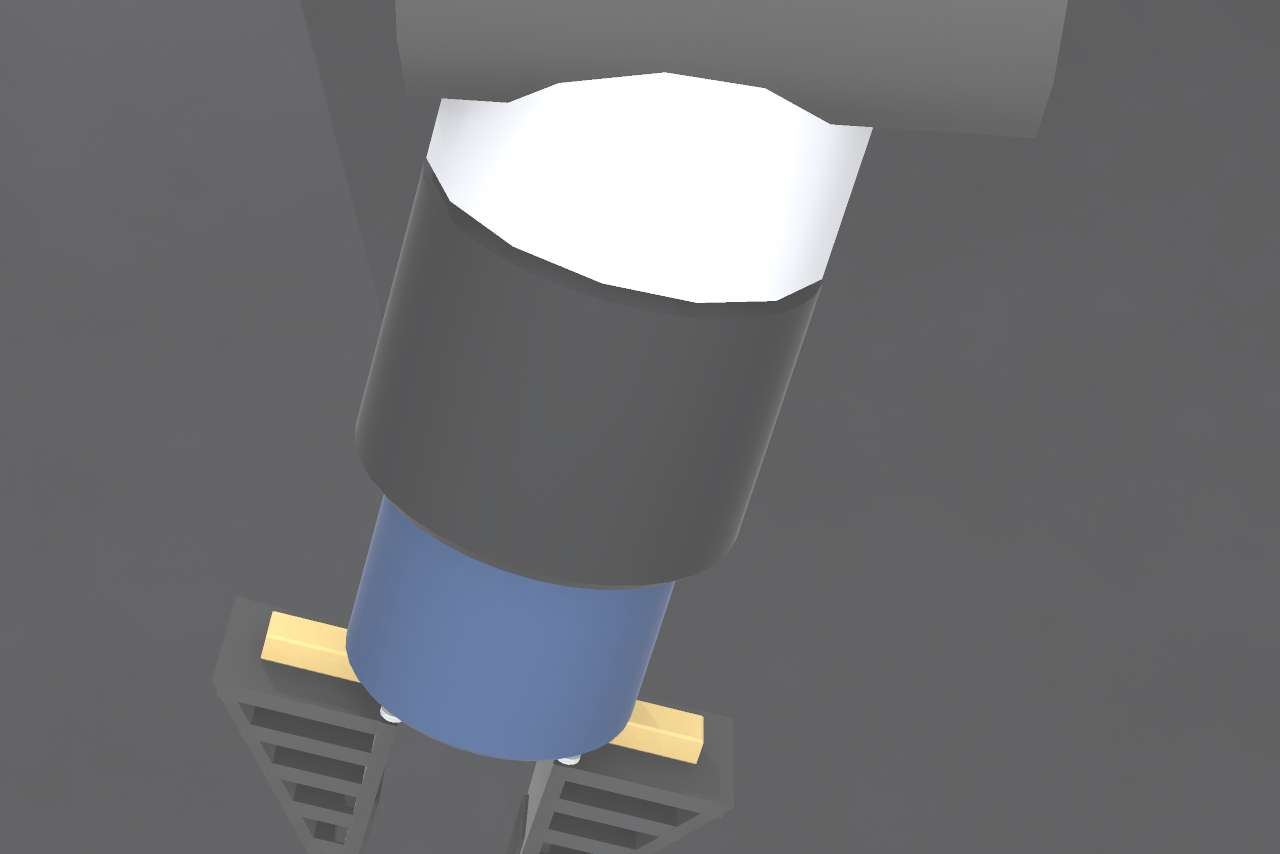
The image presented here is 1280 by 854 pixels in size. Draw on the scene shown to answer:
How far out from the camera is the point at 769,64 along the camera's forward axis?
0.458 metres

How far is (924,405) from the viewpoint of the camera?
0.907m

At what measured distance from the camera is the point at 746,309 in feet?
1.615

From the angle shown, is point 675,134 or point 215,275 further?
point 215,275

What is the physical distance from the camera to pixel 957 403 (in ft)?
2.977

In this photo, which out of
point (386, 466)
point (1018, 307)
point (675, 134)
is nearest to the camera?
point (675, 134)

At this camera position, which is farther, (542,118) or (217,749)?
(217,749)

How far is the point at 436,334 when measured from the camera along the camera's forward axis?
0.500 meters

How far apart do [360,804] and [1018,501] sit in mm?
373

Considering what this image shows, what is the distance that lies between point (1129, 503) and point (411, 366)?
0.430 metres

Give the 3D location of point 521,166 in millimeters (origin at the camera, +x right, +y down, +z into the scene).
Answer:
(-20, -43, 480)

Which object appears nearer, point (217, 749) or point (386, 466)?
point (386, 466)

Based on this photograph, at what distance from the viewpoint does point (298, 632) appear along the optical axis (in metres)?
0.557

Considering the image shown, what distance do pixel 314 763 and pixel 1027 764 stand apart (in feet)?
1.106

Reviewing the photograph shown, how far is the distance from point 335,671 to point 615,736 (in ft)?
0.183

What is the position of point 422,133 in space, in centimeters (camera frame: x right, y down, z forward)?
(-7.2, -9.8, 95.6)

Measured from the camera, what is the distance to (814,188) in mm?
484

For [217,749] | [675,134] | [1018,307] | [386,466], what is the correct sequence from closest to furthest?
[675,134]
[386,466]
[217,749]
[1018,307]

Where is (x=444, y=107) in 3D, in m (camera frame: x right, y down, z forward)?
(-0.034, -0.056, 0.499)

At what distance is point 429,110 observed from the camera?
3.153ft

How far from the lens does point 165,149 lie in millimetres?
951

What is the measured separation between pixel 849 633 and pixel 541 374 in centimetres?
39.1

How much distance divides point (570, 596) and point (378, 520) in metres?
0.045
